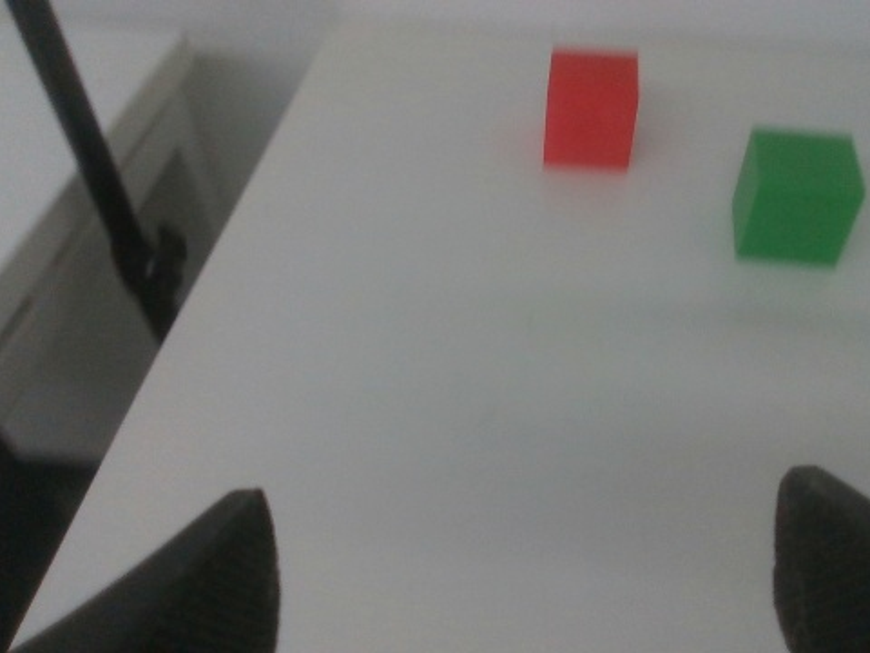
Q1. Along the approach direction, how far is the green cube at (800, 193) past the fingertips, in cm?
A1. 28.7 centimeters

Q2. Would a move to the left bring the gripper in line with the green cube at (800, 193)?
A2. No

